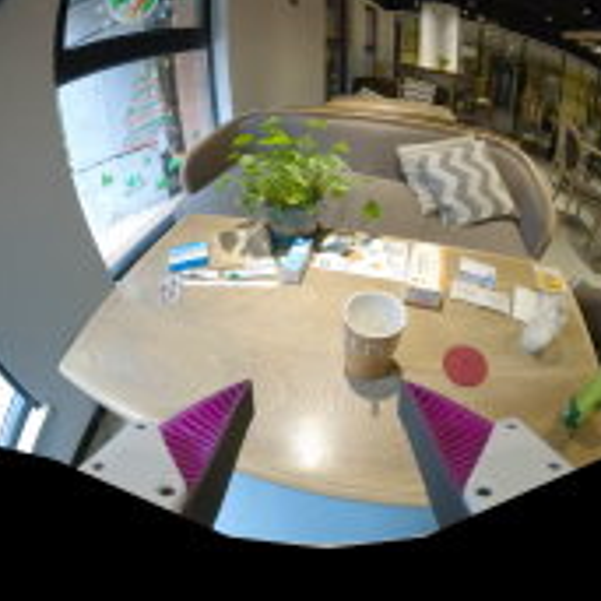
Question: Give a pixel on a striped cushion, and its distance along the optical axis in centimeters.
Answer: (x=455, y=181), 117 cm

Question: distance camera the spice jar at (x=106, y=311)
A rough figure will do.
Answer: Not found

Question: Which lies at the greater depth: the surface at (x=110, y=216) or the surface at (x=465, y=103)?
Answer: The surface at (x=465, y=103)

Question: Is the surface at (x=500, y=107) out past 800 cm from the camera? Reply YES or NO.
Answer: NO

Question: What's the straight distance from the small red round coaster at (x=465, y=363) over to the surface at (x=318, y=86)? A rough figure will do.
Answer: 335 cm

